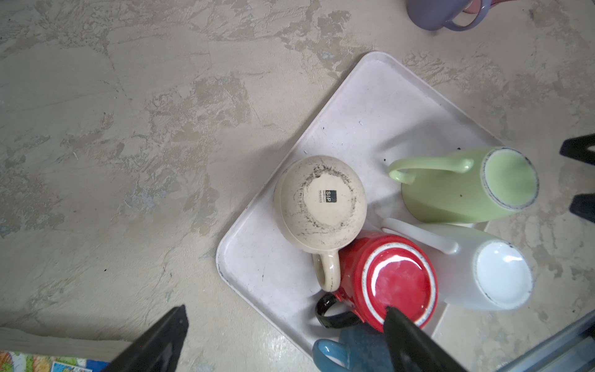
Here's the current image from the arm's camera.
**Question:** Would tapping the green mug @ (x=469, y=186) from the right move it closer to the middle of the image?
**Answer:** Yes

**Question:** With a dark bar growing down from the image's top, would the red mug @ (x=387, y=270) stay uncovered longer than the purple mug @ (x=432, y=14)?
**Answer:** Yes

